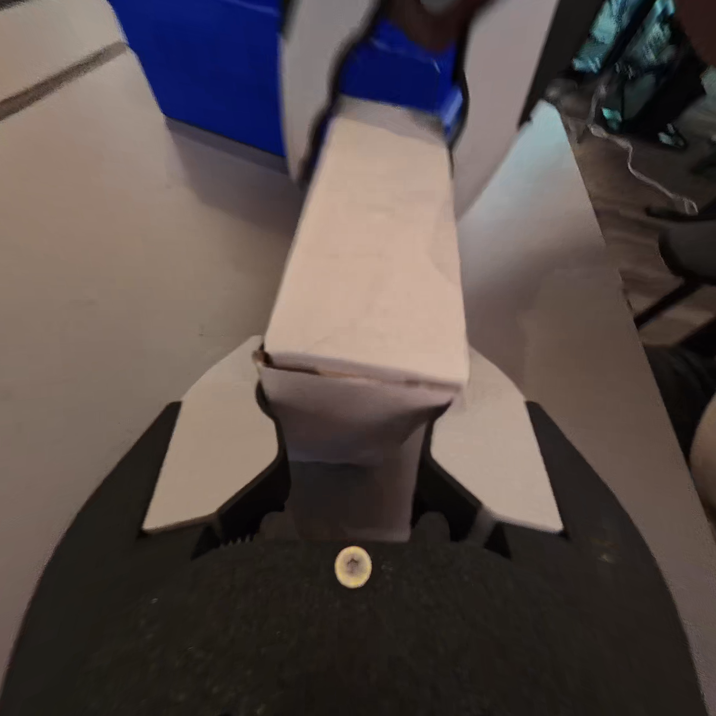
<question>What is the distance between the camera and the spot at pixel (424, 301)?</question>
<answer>3.4in, roughly.</answer>
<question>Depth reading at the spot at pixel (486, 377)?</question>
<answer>About 3.8in.</answer>
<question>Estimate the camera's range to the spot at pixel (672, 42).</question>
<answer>I'd estimate 89.1in.</answer>
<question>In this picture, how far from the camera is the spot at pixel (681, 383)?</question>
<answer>About 12.4in.</answer>
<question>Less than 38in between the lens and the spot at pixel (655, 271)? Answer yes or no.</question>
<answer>no</answer>
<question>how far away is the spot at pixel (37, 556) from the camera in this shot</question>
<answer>Maybe 5.1in.</answer>
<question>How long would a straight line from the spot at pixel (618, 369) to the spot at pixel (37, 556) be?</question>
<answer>It's about 13.7in.</answer>
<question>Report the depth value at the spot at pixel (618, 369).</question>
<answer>It's about 8.6in away.</answer>
